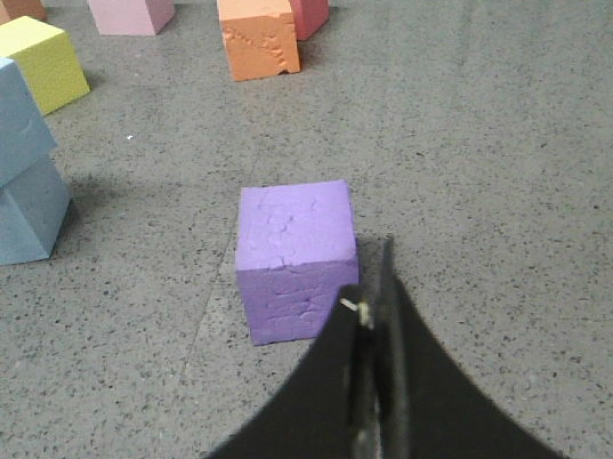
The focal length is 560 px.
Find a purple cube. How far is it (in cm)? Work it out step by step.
Pixel: (295, 252)
Edge pixels: (291, 185), (302, 337)
Span in the image = √((302 − 291)² + (337 − 185)²) = 152 px
Real span ≈ 8.1 cm
Depth = focal length × real span ÷ span in the image = 560 × 8.1 ÷ 152 = 29.8 cm
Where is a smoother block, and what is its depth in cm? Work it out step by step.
Pixel: (41, 48)
Edge pixels: (20, 19), (64, 104)
Span in the image = √((64 − 20)² + (104 − 19)²) = 96 px
Real span ≈ 8.2 cm
Depth = focal length × real span ÷ span in the image = 560 × 8.2 ÷ 96 = 47.8 cm
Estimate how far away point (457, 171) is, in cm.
40.6
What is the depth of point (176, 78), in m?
0.529
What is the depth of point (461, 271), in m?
0.334
